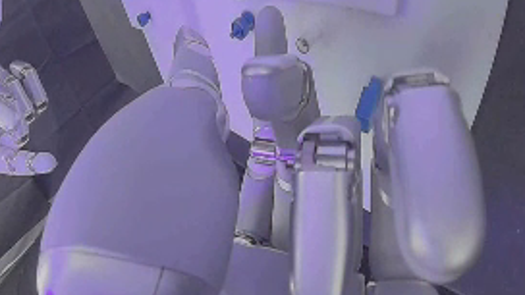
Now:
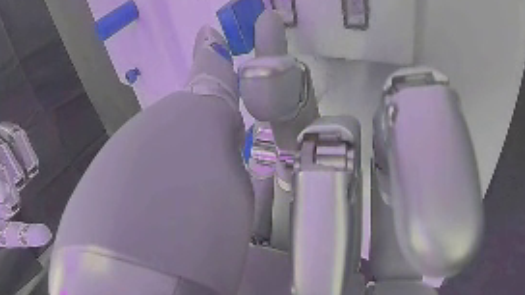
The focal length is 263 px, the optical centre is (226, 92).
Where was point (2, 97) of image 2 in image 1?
[14, 41]
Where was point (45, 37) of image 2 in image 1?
out of view
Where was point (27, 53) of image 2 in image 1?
[39, 0]
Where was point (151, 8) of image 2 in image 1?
out of view
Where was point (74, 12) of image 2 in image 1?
out of view
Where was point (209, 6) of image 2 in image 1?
out of view
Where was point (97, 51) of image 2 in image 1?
out of view
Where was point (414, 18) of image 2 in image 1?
out of view
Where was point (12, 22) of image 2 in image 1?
out of view
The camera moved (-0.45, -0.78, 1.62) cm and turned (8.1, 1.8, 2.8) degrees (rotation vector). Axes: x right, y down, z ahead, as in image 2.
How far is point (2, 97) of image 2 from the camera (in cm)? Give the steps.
In image 1: (14, 41)
Lens distortion: too large to triangulate
Estimated depth: about 75.3 cm
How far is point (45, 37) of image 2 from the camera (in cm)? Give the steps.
In image 1: out of view, so can't triangulate
Estimated depth: about 86.4 cm
